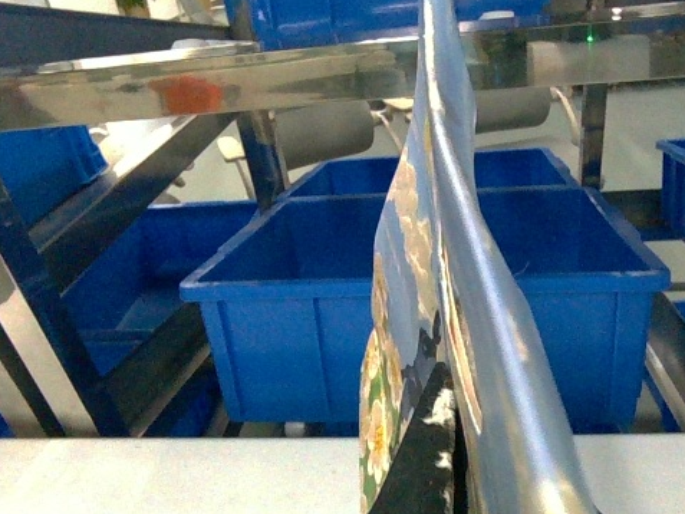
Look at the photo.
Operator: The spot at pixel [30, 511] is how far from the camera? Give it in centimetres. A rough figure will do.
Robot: About 54 centimetres from the camera.
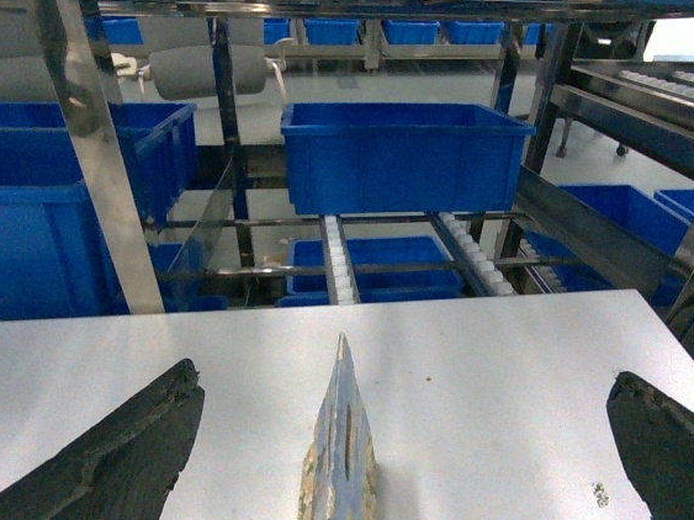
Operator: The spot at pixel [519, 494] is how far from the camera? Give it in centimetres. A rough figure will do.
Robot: About 37 centimetres from the camera.
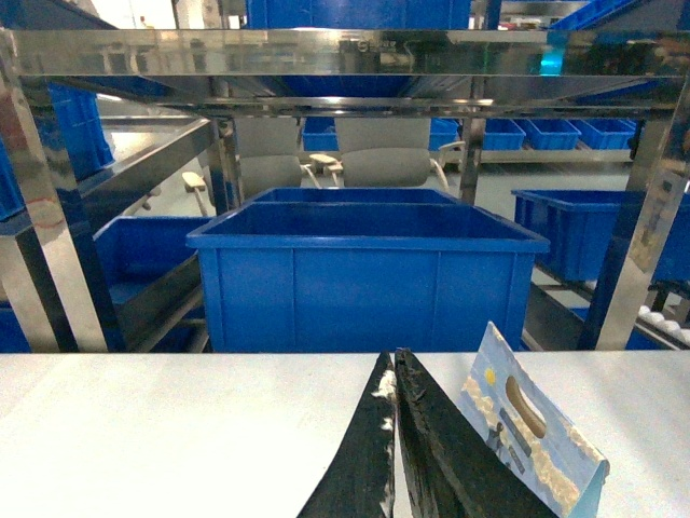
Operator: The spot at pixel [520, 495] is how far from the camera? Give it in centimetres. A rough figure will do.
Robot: About 6 centimetres from the camera.
